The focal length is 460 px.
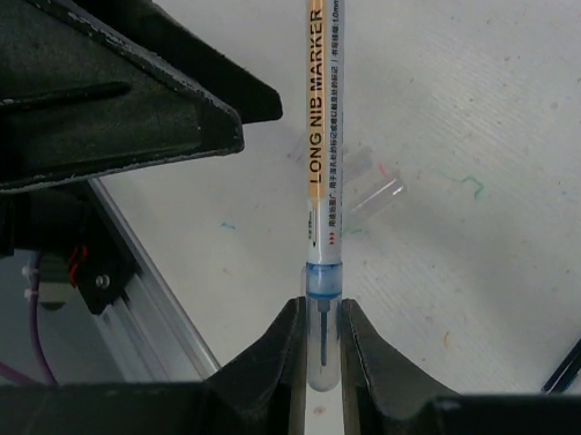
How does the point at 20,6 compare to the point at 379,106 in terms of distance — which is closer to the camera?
the point at 20,6

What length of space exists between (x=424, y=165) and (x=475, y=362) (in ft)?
0.406

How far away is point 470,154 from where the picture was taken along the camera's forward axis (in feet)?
0.885

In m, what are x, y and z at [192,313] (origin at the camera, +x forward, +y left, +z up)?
(0.387, 0.082, -0.081)

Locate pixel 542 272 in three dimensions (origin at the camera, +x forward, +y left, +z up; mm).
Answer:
(237, -138, -30)

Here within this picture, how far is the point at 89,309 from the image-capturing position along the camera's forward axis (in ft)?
1.474

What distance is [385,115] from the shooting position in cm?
30.8

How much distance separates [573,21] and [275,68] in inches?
8.40

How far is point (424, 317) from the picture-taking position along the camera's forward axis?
27.1 centimetres

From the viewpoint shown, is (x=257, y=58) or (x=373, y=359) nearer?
(x=373, y=359)

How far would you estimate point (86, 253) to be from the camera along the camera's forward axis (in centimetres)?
46.0

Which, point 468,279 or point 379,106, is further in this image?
point 379,106

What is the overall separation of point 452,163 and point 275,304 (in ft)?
0.527

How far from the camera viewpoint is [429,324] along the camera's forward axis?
0.269 meters

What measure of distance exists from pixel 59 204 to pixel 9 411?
45.4cm

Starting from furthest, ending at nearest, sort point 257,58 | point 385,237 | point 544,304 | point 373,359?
point 257,58, point 385,237, point 544,304, point 373,359

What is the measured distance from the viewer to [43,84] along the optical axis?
0.136 meters

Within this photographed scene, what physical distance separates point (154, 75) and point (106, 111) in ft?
0.059

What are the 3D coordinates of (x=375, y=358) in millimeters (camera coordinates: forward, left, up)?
(91, -17, -29)

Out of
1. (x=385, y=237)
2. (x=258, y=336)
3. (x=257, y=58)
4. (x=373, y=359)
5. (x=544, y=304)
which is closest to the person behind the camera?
(x=373, y=359)

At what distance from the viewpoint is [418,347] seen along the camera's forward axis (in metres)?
0.271

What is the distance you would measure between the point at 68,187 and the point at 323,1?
42.8cm

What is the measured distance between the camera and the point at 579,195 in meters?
0.232
